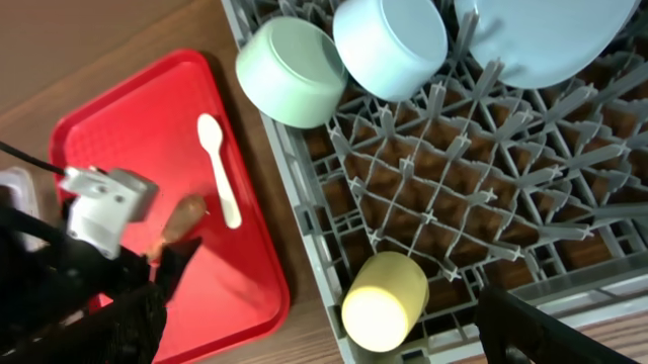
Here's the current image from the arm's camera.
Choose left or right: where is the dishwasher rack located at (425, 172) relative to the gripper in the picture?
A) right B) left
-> A
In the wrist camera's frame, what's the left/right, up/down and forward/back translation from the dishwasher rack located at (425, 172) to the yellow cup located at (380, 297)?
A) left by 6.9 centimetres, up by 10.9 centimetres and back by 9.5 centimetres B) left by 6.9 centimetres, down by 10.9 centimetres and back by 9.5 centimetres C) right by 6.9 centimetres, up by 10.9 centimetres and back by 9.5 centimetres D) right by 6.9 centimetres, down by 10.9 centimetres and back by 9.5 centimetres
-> B
